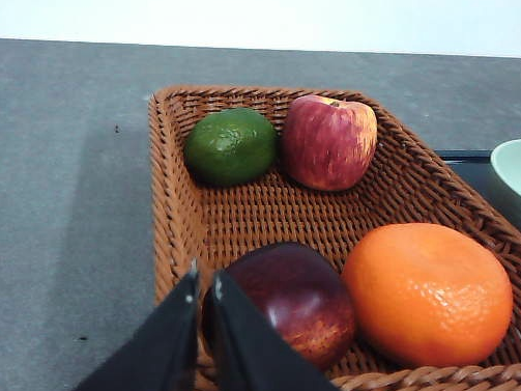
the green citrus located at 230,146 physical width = 7.2 cm
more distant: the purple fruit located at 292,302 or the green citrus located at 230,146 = The green citrus
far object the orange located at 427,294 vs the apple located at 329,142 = The apple
